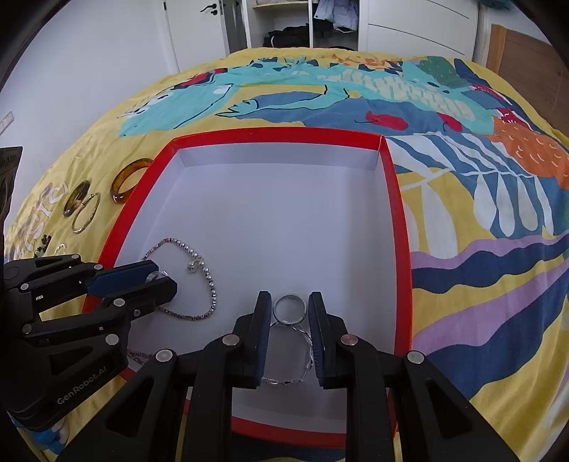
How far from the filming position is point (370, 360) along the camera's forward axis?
6.3 centimetres

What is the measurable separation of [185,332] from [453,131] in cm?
42.0

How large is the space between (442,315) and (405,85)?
0.511 metres

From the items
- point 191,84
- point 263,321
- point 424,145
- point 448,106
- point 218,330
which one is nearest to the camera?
point 263,321

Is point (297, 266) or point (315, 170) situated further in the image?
point (315, 170)

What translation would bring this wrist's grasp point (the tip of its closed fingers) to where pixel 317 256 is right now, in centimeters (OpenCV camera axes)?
(1.8, -2.7, 1.8)

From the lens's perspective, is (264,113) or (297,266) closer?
(297,266)

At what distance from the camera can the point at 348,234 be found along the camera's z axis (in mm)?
153

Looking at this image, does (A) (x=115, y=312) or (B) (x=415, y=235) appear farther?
(B) (x=415, y=235)

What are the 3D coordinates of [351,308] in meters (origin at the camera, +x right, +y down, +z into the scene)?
(0.037, 0.040, 0.125)

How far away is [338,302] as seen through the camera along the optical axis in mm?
128

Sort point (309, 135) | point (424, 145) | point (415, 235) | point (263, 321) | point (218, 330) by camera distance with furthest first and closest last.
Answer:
point (424, 145)
point (309, 135)
point (415, 235)
point (218, 330)
point (263, 321)

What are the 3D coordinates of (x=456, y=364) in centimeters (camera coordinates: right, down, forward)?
(10.5, 7.7, 9.2)

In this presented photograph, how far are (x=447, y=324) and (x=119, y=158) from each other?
1.503 ft

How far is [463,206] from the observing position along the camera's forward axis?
15.5 cm

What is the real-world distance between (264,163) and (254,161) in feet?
0.035

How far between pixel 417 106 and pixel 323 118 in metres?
0.198

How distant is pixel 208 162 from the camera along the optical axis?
7.99 inches

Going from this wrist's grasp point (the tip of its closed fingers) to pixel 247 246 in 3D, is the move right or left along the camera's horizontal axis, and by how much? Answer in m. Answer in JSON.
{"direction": "left", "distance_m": 0.031}

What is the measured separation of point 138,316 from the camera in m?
0.099

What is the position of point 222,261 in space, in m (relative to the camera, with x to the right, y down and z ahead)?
(-0.048, 0.013, 0.150)

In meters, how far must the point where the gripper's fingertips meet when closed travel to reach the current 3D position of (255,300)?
0.023

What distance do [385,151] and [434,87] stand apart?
558 millimetres

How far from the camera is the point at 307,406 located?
3.84 inches

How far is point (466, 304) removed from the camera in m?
0.113

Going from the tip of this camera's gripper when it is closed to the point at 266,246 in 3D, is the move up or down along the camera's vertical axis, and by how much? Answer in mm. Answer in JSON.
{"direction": "up", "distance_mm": 34}

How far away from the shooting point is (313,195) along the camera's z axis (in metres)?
0.174
